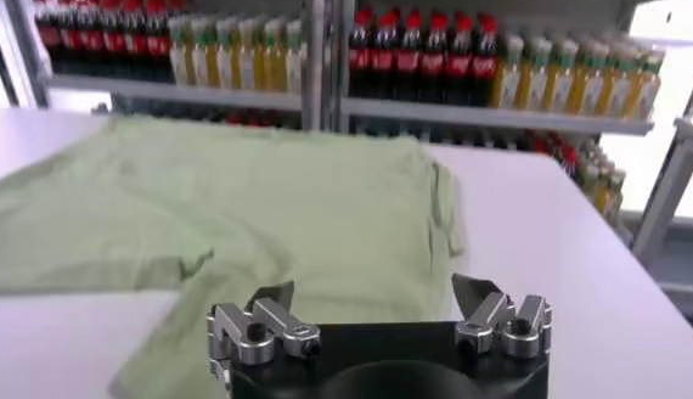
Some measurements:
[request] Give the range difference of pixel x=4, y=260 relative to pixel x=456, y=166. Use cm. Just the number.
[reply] -15.9
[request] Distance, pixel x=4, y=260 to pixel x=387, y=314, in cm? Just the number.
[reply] 32.3
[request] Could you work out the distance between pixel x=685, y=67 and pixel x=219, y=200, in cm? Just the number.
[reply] 142.5
